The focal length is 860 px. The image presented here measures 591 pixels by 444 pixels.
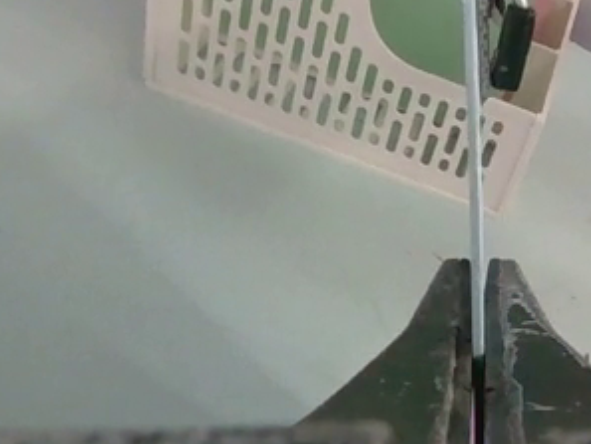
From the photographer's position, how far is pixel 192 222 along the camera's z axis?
0.525 m

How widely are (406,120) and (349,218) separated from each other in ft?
0.235

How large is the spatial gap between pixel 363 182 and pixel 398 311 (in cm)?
10.6

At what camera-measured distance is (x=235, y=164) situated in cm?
56.3

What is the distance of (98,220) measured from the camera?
51.8 centimetres

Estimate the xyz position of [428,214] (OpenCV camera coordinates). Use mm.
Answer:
(88, -5, 557)

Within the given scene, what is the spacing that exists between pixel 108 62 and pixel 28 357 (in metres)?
0.238

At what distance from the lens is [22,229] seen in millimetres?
505

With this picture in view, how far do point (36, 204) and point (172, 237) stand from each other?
0.246 ft

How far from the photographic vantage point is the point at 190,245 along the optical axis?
0.512 m

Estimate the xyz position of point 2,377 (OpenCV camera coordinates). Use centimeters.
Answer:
(-13.1, 7.1, 44.4)

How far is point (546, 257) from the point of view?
54.2 cm

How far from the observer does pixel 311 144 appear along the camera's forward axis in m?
0.583

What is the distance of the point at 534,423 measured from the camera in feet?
0.248

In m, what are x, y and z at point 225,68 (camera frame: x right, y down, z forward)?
(-0.042, -0.099, 0.572)

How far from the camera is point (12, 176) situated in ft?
1.745

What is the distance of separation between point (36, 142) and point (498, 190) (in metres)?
0.283

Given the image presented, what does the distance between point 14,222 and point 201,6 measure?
164 mm
